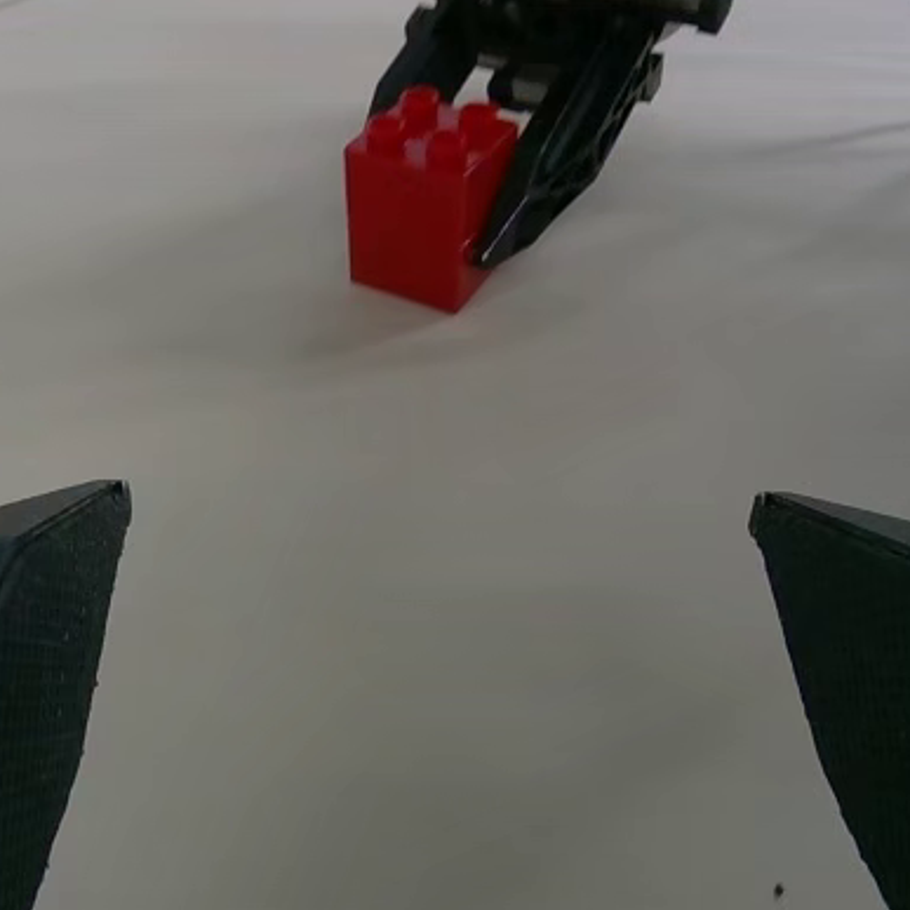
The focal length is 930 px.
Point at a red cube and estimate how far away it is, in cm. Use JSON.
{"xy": [426, 201], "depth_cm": 22.6}
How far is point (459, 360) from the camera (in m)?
0.225
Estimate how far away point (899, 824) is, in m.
0.075
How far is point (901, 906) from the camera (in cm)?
7.5
